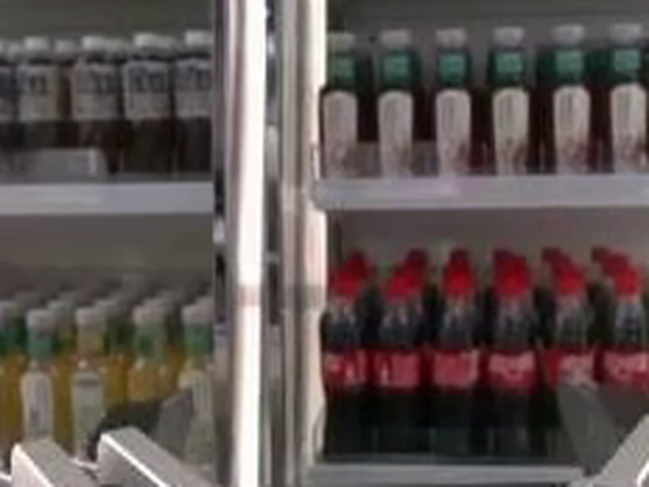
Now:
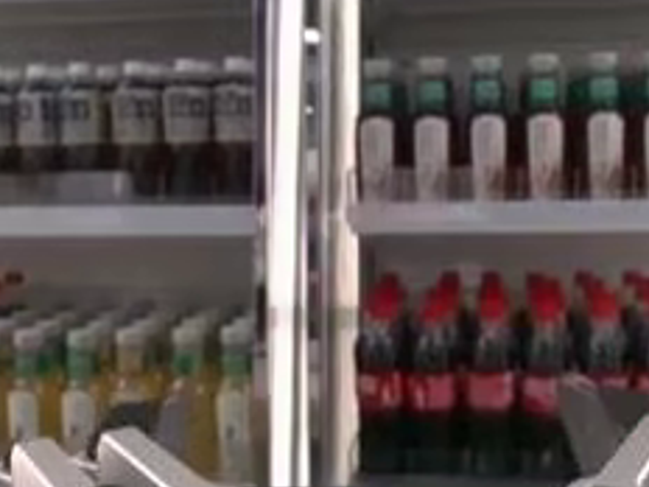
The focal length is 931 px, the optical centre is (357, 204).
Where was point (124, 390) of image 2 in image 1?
[85, 371]
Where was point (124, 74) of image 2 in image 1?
[83, 49]
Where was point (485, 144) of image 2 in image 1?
[449, 118]
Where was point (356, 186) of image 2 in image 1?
[319, 162]
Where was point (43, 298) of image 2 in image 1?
[3, 278]
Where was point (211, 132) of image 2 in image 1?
[171, 108]
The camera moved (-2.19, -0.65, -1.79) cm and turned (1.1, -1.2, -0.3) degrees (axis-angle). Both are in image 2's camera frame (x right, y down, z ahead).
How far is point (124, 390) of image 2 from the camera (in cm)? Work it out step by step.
Same point in image 1: (85, 371)
Lens distortion: small
With the camera's turn undone = (85, 371) rotated by (-1.1, 1.2, 0.3) degrees = (104, 387)
Shift in x = 104 - 124 = -20 px
Pixels from centre = 104 - 357 = -253 px
Depth = (focal length × move right - pixels from centre × move ahead) / shift = (931 × (-2.19) - (-253) × (-1.79)) / (-20) = (-2038.89 - 452.87) / (-20) = -2491.76 / (-20) = 124.6 cm
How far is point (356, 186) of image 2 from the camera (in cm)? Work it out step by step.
Same point in image 1: (319, 162)
Lens distortion: small
With the camera's turn undone = (319, 162) rotated by (-1.1, 1.2, 0.3) degrees = (339, 180)
Shift in x = 339 - 356 = -17 px
Pixels from centre = 339 - 357 = -18 px
Depth = (focal length × move right - pixels from centre × move ahead) / shift = (931 × (-2.19) - (-18) × (-1.79)) / (-17) = (-2038.89 - 32.22) / (-17) = -2071.11 / (-17) = 121.8 cm
